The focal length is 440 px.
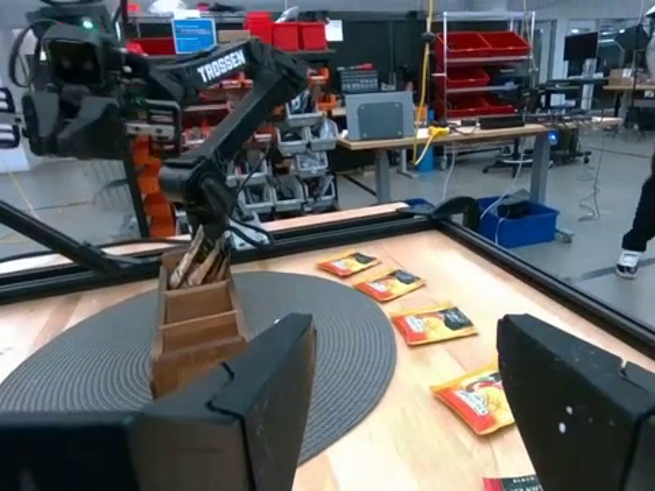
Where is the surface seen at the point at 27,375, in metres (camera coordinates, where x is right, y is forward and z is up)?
(-0.284, 0.441, -0.124)

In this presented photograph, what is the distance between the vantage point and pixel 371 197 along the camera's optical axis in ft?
11.20

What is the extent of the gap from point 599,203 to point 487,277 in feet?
10.77

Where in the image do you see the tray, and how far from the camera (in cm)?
(198, 328), 41.8 cm

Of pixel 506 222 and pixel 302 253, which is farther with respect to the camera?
pixel 506 222

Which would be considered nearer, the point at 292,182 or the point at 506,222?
the point at 292,182

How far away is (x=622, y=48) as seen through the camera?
4431 mm

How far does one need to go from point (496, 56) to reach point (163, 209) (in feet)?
8.80

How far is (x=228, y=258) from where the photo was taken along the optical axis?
49.8 cm

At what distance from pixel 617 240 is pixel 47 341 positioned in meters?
2.90

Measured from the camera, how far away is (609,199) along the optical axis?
326.8cm

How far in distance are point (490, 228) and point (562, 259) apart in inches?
17.04

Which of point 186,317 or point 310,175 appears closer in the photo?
point 186,317

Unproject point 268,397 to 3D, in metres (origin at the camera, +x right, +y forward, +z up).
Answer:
(-0.009, 0.067, -0.023)

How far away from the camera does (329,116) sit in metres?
2.22

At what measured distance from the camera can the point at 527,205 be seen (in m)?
2.62

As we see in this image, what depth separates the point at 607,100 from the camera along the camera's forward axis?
15.193ft

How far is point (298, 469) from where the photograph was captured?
30.6cm
